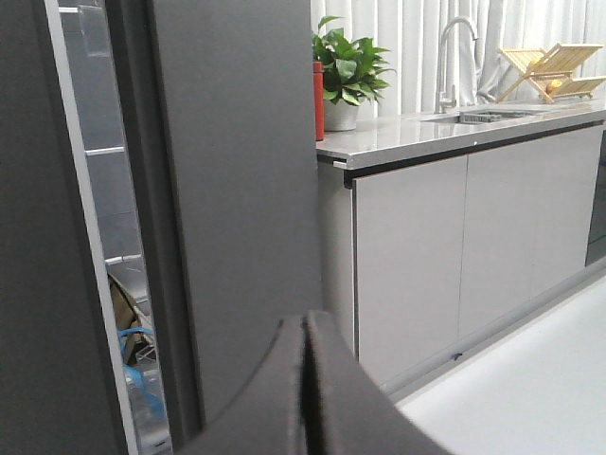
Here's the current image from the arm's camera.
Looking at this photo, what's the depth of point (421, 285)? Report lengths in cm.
About 157.1 cm.
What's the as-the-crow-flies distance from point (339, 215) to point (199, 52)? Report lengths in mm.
About 681 mm.
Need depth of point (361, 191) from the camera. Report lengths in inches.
About 51.5 in.
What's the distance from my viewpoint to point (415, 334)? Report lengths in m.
About 1.591 m.
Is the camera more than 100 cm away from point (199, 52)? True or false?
False.
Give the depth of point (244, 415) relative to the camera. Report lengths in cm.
About 7.2 cm.
